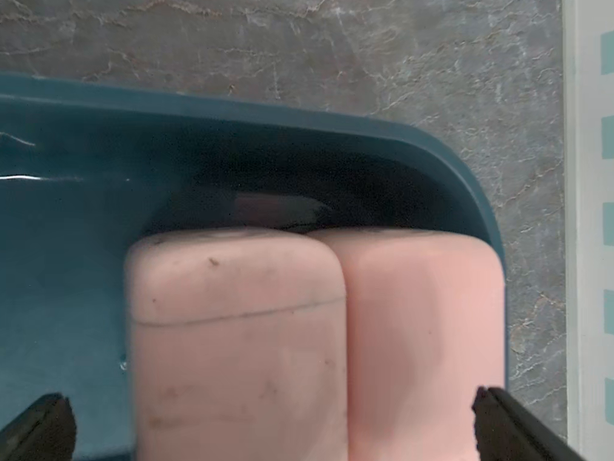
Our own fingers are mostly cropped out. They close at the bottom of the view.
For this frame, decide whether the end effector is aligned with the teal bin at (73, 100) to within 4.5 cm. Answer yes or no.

No.

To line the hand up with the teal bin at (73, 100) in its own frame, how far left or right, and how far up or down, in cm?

Left 4.7 cm / up 6.4 cm.

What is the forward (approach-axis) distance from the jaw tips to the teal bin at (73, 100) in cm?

Approx. 3.1 cm.

